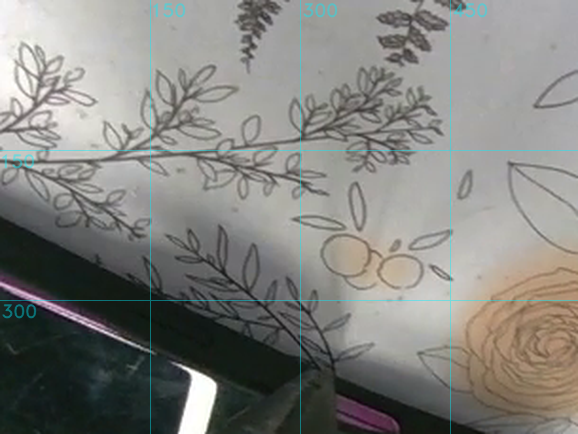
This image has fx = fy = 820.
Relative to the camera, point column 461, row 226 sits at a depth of 14.4 cm.
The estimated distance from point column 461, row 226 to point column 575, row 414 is 5.8 cm.
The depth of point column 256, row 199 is 14.5 cm.
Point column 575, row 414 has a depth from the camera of 17.0 cm.
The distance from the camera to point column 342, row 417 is 16.1 cm.
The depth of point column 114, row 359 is 15.1 cm.
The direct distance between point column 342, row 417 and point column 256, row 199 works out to 4.8 cm.
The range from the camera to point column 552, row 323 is 15.5 cm.
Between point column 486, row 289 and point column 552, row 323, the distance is 1.7 cm.
